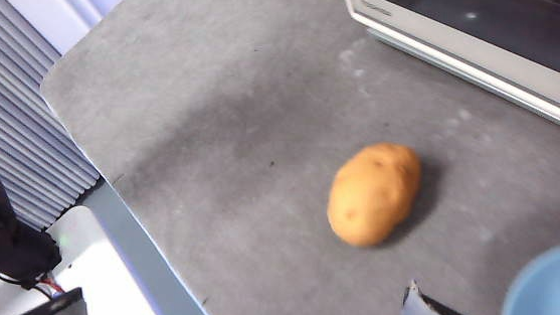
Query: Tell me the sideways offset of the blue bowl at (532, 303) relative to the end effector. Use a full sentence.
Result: Taken left-right from the claw, the blue bowl is located 18.9cm right.
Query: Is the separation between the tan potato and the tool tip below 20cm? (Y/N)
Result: N
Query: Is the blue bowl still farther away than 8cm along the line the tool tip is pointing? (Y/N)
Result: Y
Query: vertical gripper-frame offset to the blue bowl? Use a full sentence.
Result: Viewed through the wrist-mounted camera, the blue bowl is displaced vertically from the gripper's boresight by 9.2cm down.
